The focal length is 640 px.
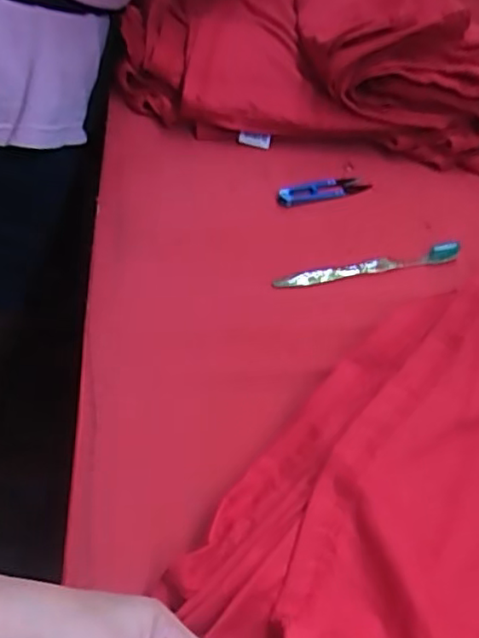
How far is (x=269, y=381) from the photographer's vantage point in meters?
0.49

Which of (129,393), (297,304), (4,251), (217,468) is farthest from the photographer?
(4,251)

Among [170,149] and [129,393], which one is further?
[170,149]

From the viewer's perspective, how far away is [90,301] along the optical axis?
0.52 meters

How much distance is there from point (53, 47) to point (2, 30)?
0.191 feet

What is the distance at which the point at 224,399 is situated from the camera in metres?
0.47

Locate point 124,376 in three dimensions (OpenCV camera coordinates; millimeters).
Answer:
(-86, 43, 475)

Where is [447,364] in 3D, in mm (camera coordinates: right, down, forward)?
(152, 33, 468)

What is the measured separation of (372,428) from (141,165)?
0.38 m

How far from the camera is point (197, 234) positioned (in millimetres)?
595

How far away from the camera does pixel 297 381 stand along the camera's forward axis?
0.48m

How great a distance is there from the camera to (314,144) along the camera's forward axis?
0.69 meters

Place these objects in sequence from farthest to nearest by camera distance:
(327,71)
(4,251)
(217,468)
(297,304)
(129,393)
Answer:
(4,251)
(327,71)
(297,304)
(129,393)
(217,468)

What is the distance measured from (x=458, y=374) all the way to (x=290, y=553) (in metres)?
0.19

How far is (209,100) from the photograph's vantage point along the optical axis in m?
0.67

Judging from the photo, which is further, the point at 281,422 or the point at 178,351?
the point at 178,351

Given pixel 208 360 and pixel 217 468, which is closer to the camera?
pixel 217 468

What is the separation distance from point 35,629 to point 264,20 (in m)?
0.71

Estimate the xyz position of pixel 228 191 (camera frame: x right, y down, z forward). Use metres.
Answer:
(-0.011, -0.127, 0.642)

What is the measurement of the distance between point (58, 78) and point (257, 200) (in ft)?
0.80

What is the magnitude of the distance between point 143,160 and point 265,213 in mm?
143

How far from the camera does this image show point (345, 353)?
491mm

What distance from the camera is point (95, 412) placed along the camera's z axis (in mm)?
456
